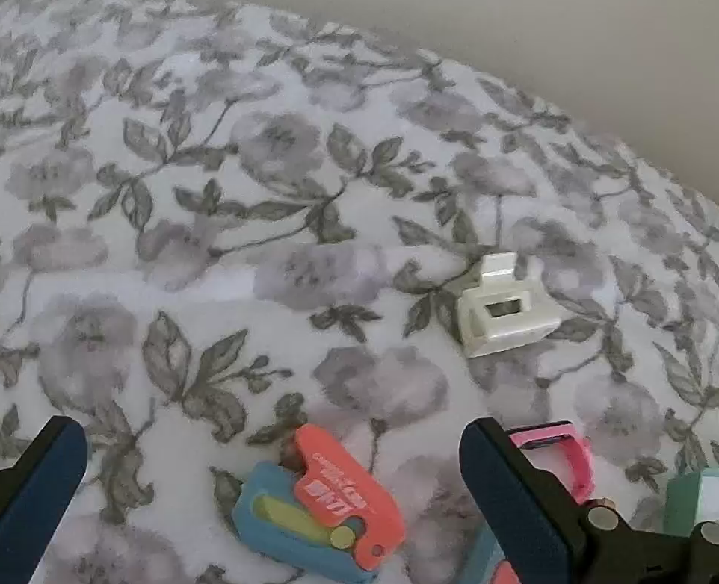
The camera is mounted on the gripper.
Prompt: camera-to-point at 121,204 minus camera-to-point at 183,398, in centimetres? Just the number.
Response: 5.0

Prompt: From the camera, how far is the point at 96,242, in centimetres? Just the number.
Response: 24.6

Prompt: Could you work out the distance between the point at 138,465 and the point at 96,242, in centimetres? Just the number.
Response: 14.1

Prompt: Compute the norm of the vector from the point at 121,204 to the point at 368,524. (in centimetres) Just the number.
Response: 23.7

